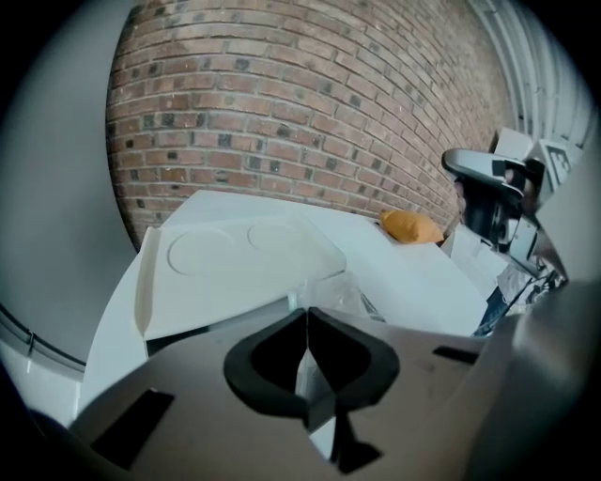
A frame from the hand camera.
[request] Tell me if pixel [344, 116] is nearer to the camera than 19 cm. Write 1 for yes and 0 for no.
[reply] 0
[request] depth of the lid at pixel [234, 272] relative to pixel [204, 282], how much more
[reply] about 2.0 cm
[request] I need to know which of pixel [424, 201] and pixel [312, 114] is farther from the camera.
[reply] pixel [424, 201]
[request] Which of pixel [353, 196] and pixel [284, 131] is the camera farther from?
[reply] pixel [353, 196]
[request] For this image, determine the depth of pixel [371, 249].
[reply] about 41.8 cm
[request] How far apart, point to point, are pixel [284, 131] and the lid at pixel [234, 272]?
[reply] about 43.9 cm
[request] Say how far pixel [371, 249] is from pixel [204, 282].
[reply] about 43.0 cm
